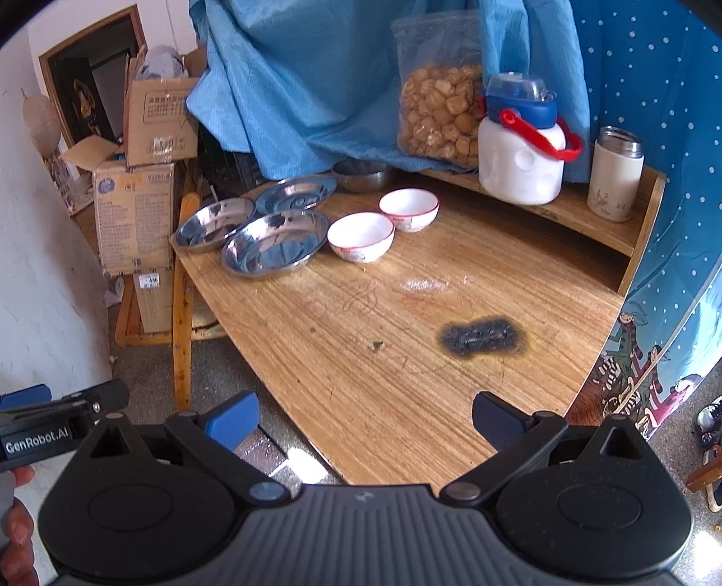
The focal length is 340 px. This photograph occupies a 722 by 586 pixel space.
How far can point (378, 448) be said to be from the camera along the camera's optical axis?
0.259 metres

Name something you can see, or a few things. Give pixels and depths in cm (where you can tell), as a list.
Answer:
- blue cloth (293, 68): 54.0 cm
- wooden desk (406, 361): 31.6 cm
- wide stainless steel plate (276, 246): 48.1 cm
- small steel bowl (363, 174)
- metal cap (621, 140): 25.4 cm

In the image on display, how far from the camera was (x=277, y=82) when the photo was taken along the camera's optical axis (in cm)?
54.8

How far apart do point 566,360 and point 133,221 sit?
0.865 m

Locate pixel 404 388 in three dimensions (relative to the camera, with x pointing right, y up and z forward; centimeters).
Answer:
(3.5, -6.7, 29.7)

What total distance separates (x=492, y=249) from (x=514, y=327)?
0.142 m

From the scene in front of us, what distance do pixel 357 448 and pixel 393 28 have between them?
0.604m

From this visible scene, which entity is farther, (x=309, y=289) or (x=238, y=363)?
(x=238, y=363)

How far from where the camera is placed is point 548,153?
29.4 centimetres

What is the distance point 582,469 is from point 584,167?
16.64 inches

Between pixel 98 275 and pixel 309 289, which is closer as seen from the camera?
pixel 309 289

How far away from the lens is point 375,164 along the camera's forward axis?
567mm

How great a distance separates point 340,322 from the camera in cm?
36.6

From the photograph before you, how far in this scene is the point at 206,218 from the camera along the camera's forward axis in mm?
567

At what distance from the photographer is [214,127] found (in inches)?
21.34

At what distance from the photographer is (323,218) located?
1.548 ft

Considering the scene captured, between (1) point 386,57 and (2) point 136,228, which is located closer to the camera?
(1) point 386,57

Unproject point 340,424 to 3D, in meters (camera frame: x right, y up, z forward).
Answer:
(-0.022, -0.095, 0.279)
